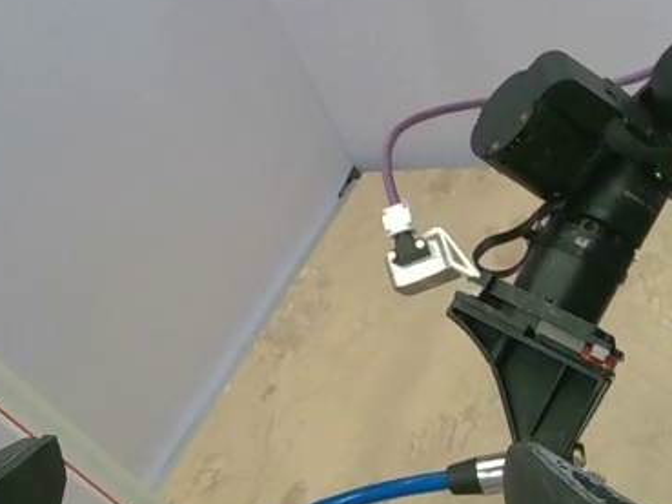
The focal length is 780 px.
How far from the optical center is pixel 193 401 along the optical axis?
38.48 inches

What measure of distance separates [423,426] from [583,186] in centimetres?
40.9

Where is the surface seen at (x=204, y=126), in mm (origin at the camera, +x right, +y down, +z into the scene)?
(-163, -153, 985)

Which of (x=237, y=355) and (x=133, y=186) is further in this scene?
(x=237, y=355)

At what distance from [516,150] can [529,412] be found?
0.151 meters

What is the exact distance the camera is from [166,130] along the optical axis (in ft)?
3.085

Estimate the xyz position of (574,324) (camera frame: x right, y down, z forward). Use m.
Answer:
(0.134, 0.041, 0.439)

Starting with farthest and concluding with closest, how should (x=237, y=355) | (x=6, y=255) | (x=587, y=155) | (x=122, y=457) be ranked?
1. (x=237, y=355)
2. (x=122, y=457)
3. (x=6, y=255)
4. (x=587, y=155)

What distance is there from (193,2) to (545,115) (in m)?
0.649

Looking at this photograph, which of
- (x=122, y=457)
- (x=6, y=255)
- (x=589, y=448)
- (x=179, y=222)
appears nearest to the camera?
(x=589, y=448)

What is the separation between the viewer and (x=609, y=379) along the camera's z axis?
1.434ft

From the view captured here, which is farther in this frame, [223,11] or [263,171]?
[263,171]

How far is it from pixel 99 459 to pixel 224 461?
0.423 metres

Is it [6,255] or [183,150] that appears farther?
[183,150]

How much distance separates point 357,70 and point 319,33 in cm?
7.0

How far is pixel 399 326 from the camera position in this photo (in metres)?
0.920

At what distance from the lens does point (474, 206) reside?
1.025 meters

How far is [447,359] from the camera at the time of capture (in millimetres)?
851

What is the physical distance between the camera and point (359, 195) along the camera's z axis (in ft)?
3.798

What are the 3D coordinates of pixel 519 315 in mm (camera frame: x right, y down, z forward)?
(107, 38, 456)

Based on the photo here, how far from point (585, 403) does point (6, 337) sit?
23.09 inches

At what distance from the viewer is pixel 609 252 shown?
1.491 feet

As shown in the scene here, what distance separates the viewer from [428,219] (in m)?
1.043
